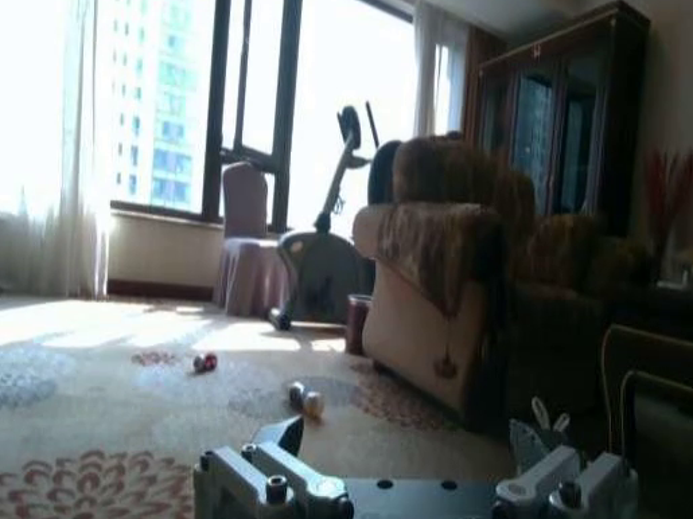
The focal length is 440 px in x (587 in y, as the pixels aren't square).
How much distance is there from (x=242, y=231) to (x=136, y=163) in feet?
2.89

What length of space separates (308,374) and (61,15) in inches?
103.54

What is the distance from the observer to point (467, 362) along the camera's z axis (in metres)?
1.64

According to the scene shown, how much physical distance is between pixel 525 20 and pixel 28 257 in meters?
4.26

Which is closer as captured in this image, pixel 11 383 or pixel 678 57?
pixel 11 383

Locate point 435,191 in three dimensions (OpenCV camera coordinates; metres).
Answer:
(0.443, -0.252, 2.164)

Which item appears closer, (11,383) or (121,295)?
(11,383)

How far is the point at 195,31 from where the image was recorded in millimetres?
3708

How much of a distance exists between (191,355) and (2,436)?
925 millimetres

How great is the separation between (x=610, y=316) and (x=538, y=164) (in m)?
2.82

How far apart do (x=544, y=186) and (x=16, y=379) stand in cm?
357.6

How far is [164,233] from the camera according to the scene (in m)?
3.57

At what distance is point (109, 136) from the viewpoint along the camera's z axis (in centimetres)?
341.3

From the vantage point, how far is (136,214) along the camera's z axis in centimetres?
347.8

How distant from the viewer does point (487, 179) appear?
2.37 metres

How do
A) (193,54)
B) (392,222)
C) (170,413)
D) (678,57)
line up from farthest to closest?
1. (193,54)
2. (678,57)
3. (392,222)
4. (170,413)

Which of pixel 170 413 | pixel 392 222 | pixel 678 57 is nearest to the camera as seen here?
pixel 170 413

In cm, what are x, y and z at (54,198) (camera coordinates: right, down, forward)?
(-197.9, -30.7, 318.0)

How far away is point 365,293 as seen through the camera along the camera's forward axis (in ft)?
10.76

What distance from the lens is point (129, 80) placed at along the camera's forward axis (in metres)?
3.52

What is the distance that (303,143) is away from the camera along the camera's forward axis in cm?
411.3

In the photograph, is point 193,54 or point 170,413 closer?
point 170,413

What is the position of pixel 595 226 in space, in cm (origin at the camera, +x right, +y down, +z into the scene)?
(124.9, -12.5, 210.3)
